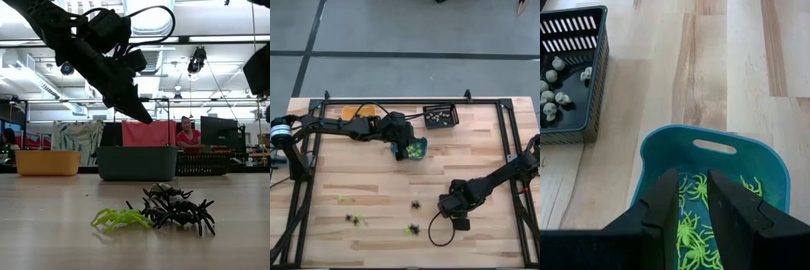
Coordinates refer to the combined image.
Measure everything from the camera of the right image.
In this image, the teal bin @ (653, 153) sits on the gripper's left.
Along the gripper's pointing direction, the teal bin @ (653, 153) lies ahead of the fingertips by 8 centimetres.
